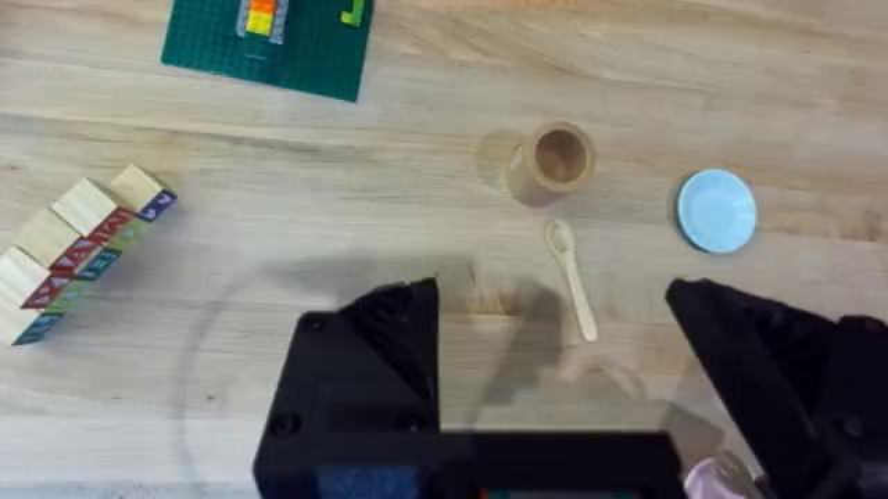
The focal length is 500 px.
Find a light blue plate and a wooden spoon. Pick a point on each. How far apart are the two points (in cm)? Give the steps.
Light blue plate: at (716, 209), depth ~ 47.5 cm
Wooden spoon: at (572, 277), depth ~ 44.8 cm
Difference across the image ~ 15.6 cm
Depth difference = 47.5 - 44.8 = 2.7 cm
Distance = sqrt(difference across the image**2 + depth difference**2) = sqrt(15.6**2 + 2.7**2) = 15.8 cm
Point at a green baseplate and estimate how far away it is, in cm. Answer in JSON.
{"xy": [271, 40], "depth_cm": 36.7}
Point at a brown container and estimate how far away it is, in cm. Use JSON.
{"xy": [558, 157], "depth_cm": 43.2}
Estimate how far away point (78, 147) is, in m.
0.40
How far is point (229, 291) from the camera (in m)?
0.41
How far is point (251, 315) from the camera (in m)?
0.41
